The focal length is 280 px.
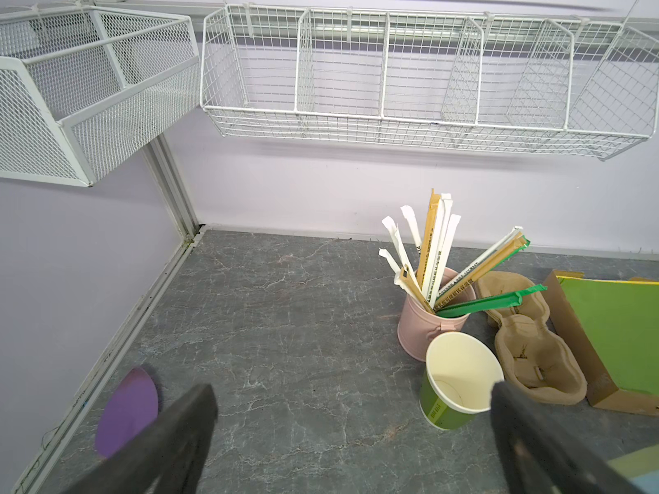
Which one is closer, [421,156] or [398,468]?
[398,468]

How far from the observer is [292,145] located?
1.843ft

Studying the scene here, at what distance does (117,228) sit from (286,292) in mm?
320

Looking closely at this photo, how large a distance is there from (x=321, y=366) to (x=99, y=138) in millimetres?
379

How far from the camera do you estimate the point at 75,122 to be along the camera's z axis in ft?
0.85

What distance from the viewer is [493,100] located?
0.46m

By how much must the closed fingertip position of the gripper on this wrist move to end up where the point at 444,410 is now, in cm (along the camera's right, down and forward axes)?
(12.9, 12.7, 22.2)

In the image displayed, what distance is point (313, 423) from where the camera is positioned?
385mm

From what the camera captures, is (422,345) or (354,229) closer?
(422,345)

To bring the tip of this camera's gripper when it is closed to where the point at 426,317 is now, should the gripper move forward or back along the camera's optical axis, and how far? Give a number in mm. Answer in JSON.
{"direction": "forward", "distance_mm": 276}

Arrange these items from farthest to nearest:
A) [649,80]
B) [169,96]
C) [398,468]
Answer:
1. [649,80]
2. [169,96]
3. [398,468]

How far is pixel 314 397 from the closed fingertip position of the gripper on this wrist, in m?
0.35

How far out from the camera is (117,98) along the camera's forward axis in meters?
0.29

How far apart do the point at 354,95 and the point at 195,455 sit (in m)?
0.51

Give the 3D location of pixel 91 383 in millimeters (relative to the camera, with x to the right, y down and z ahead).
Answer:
(-382, 206, 477)

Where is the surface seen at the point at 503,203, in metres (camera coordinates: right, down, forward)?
(0.382, -0.088, 0.583)

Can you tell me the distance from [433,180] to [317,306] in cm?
34.1

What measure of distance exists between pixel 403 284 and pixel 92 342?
0.52 meters

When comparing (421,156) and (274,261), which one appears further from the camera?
(274,261)

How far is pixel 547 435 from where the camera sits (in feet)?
0.22

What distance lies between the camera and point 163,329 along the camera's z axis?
49.7 centimetres

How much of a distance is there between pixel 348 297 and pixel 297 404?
19.3 centimetres

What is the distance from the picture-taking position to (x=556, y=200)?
564 mm

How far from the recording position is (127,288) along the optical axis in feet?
1.81

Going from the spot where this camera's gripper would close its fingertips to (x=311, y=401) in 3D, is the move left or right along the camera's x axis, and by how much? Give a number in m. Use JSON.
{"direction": "left", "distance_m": 0.030}

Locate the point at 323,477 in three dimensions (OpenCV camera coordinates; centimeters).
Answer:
(-0.6, 26.4, 34.4)

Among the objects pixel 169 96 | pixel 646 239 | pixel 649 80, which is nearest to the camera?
pixel 169 96
